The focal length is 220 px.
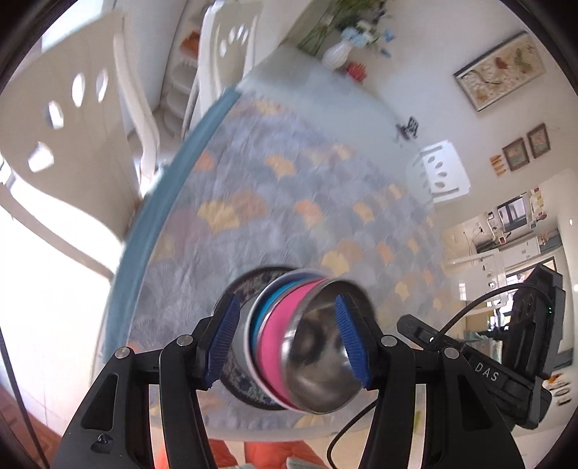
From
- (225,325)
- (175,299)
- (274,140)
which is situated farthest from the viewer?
(274,140)

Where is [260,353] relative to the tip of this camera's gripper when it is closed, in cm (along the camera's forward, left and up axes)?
(2.1, 1.9, -5.0)

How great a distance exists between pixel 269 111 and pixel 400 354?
45.1cm

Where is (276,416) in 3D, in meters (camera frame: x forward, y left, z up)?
(0.224, 0.013, -0.230)

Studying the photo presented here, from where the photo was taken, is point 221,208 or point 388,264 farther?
point 388,264

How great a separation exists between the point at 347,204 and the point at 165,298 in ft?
1.131

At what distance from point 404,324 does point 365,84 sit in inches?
43.35

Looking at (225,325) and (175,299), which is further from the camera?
(175,299)

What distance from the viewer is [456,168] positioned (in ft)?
2.449

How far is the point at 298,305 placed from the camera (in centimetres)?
14.8

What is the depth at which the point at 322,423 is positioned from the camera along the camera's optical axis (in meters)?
0.248

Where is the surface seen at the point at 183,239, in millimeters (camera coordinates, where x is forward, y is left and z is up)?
(241, 121, 2)

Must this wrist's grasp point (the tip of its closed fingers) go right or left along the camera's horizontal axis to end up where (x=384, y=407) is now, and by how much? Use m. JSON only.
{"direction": "right", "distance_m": 0.029}

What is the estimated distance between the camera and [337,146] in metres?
0.467

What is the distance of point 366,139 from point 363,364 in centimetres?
64.2

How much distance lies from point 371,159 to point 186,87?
3.159 ft

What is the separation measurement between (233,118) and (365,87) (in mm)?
873

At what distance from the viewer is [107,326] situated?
0.539ft

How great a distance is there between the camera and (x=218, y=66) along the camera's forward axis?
0.432 meters

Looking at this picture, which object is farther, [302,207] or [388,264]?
[388,264]

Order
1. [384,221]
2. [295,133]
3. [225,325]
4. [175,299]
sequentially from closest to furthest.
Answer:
[225,325] → [175,299] → [295,133] → [384,221]

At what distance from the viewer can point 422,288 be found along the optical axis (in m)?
0.467

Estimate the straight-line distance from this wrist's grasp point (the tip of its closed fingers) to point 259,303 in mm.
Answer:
55

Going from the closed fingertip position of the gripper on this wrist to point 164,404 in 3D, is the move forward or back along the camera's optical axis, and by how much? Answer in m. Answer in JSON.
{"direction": "back", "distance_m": 0.086}

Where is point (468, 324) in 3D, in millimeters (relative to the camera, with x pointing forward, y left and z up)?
(2308, -2723, -1250)

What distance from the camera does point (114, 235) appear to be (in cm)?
39.7

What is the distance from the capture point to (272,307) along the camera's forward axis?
0.167m
